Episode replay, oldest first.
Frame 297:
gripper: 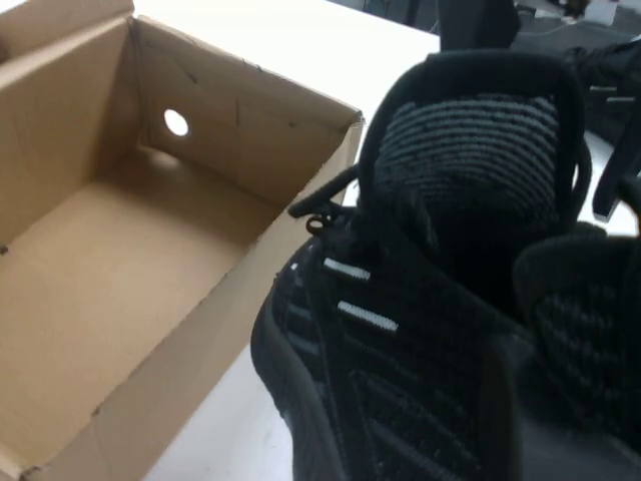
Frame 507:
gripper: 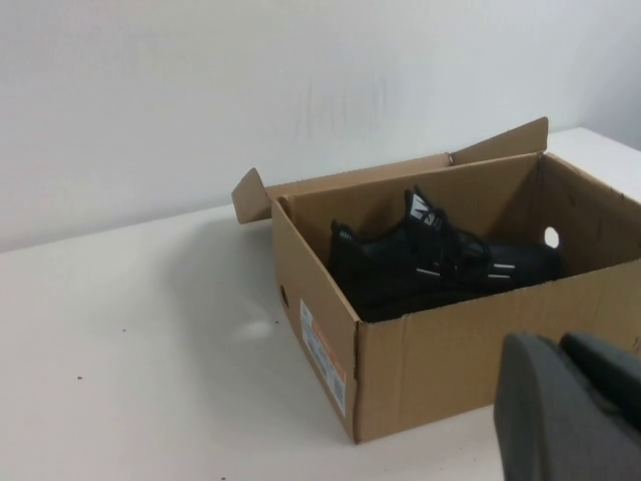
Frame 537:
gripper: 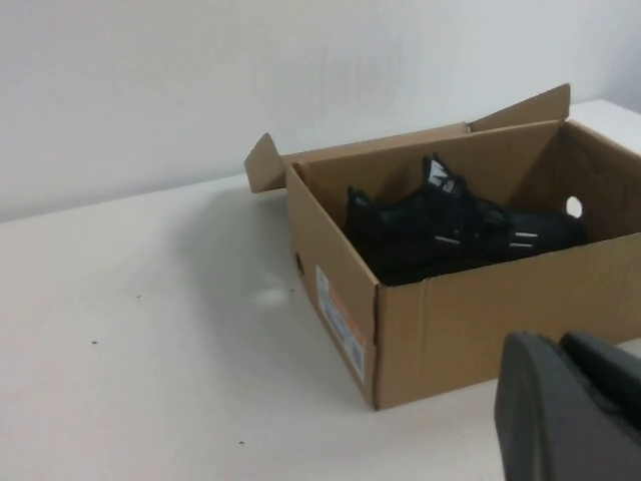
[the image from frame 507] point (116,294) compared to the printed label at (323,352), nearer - the printed label at (323,352)
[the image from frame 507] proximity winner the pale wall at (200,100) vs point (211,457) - point (211,457)
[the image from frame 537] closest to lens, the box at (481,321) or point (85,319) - the box at (481,321)
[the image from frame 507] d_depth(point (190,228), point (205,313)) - 15.5 centimetres
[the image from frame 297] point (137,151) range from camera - 55.7 centimetres
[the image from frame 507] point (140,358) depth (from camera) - 58.4 centimetres
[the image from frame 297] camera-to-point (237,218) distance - 51.6 centimetres
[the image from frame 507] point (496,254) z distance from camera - 60.5 centimetres
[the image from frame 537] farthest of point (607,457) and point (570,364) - point (570,364)
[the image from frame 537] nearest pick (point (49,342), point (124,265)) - point (49,342)
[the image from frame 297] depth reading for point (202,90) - 47.8 centimetres
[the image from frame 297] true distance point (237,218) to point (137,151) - 12.2 centimetres
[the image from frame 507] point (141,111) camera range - 72.5 centimetres
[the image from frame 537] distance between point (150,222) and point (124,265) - 8.9 centimetres
